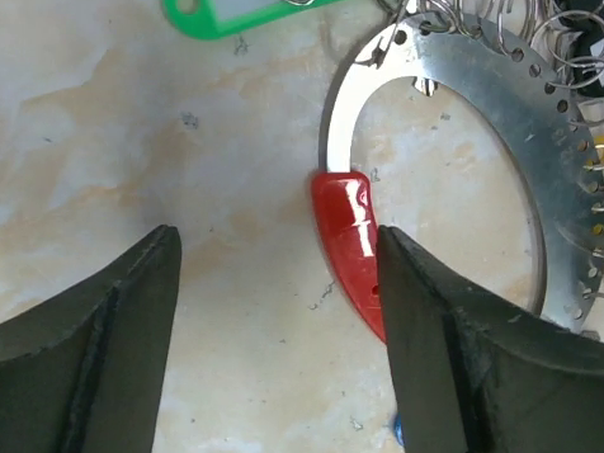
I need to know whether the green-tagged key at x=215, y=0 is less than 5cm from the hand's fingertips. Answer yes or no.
No.
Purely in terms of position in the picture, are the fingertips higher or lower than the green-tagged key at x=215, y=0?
Lower.
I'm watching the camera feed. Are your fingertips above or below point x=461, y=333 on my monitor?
Above.
